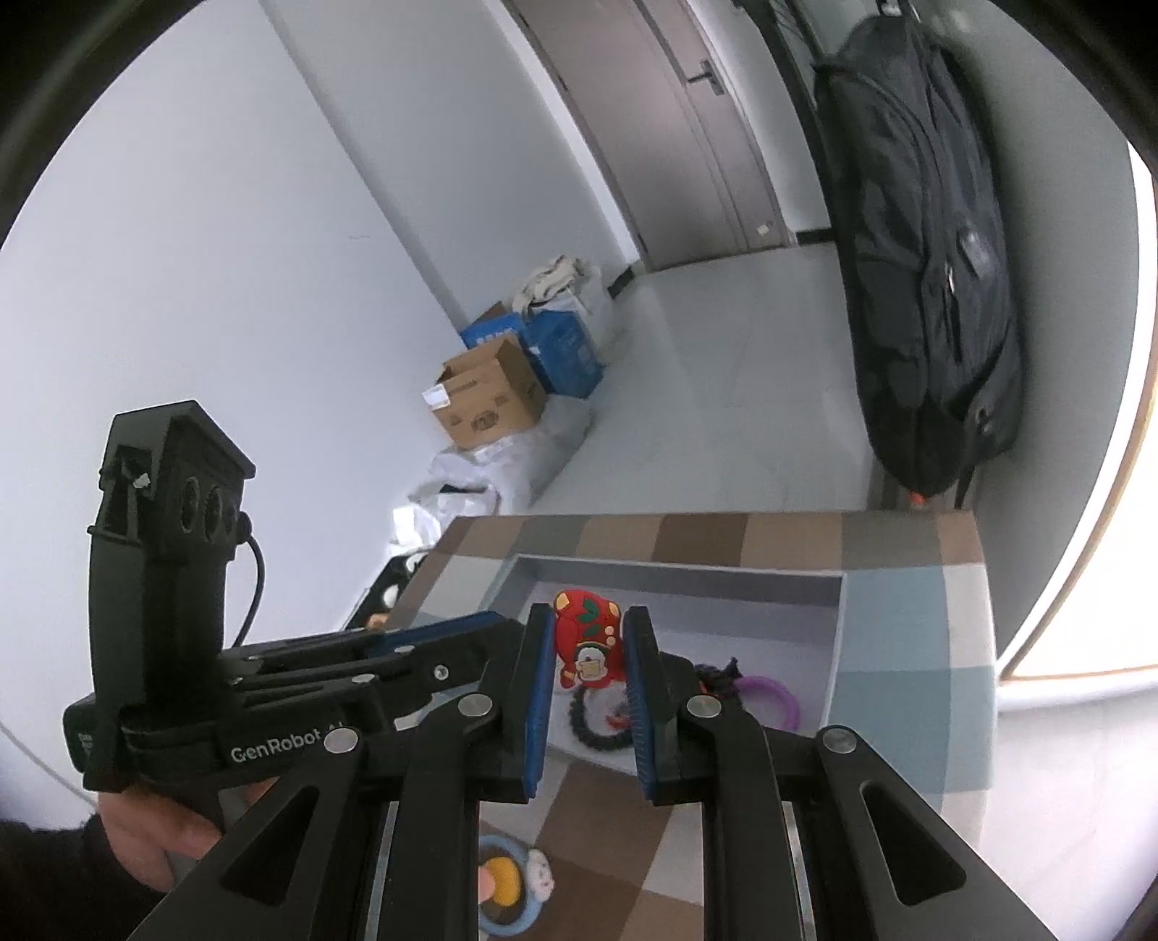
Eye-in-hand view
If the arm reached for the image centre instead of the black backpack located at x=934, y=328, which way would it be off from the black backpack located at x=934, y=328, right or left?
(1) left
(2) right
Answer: 1
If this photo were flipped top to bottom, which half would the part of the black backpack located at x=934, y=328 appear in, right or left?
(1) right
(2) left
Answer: 1
